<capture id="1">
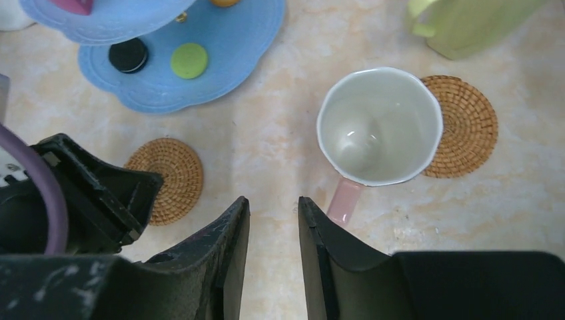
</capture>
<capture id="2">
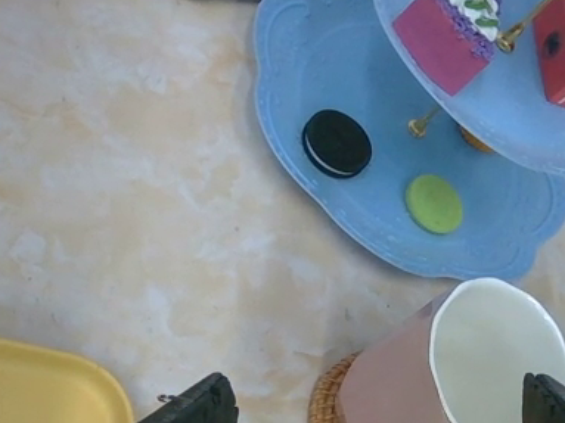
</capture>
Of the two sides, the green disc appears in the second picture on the right.
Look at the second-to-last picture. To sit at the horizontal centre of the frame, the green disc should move right.
